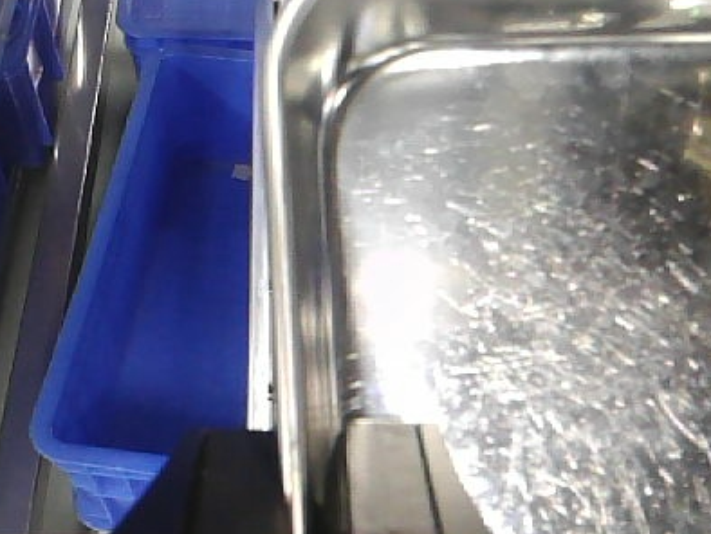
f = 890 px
Depth-wise, which is further back, the spot at pixel x=702, y=18 or the silver tray at x=607, y=376?
spot at pixel x=702, y=18
20cm — is the spot at pixel x=188, y=486 closer than that to the camera? True or false?
true
Farther one, the spot at pixel x=616, y=502 or the spot at pixel x=639, y=141?
spot at pixel x=639, y=141
How far apart are the spot at pixel x=616, y=502 and the spot at pixel x=188, y=486 in real space, point to point, in centimeters? Number only.
8.0
how far the silver tray at x=607, y=376 from the spot at pixel x=683, y=96
Measure in centimeters. Number only.
7.5
I need the actual distance from the spot at pixel x=98, y=242 to the spot at pixel x=686, y=253, not the on-screen one. Measure in centimeters. Number only.
55.3
How distant is the spot at pixel x=702, y=18 from the spot at pixel x=639, y=141, in centimeters? Number only.
4.7
